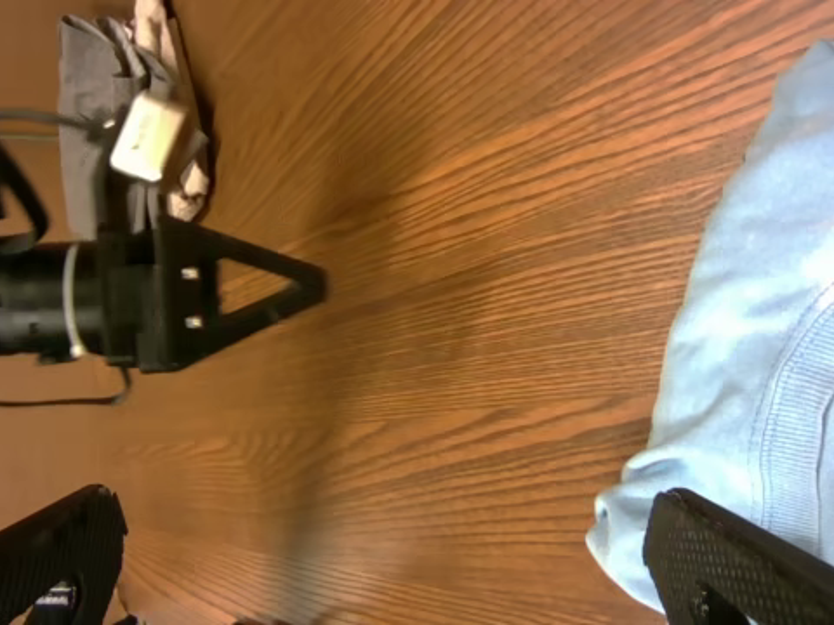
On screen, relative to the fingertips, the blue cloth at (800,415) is higher.
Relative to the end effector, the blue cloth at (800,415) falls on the right.
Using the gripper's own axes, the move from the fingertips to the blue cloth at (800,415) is 148 mm right, 46 mm down and 95 mm forward.
